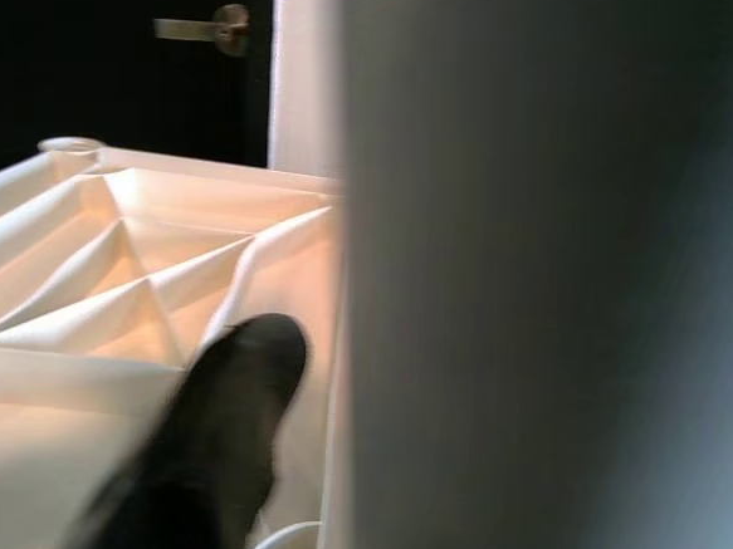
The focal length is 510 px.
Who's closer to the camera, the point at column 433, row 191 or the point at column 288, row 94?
Pretty sure it's the point at column 433, row 191.
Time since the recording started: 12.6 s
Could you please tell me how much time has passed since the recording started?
12.6 s have passed since the recording started.
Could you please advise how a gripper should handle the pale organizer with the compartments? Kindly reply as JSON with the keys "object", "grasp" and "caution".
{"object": "pale organizer with compartments", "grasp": "hold it gently by an outer edge", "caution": "the thin dividers look flexible, so avoid pulling on them"}
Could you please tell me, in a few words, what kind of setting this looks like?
Indoors, apparently near a door
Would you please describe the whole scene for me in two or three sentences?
A pale organizer with thin, criss-crossing dividers is on the left, and its visible compartments look empty. A dark, blurry gripper finger reaches in from the bottom, while a large, out-of-focus grey shape fills the right side. Behind the organizer is a dark surface with a brass-coloured handle.
